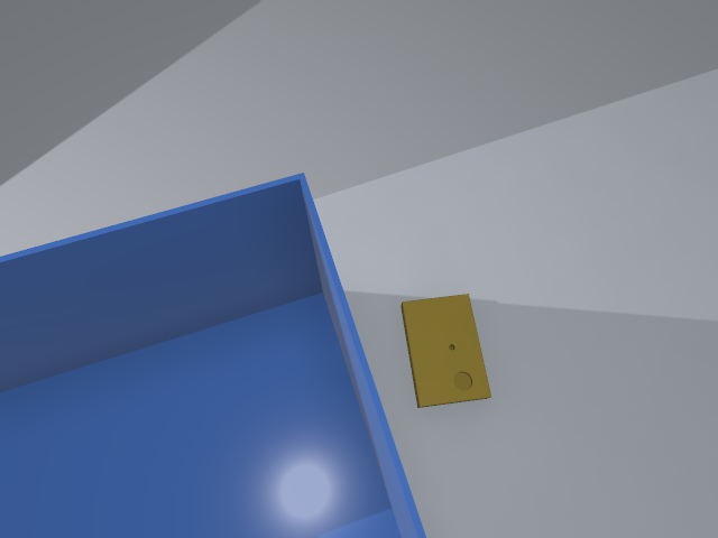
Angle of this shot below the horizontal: 69°
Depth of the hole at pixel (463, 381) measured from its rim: 4 mm
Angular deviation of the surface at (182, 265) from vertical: 0°
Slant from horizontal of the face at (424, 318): 0°
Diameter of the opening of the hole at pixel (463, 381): 13 mm
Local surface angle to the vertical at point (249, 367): 90°
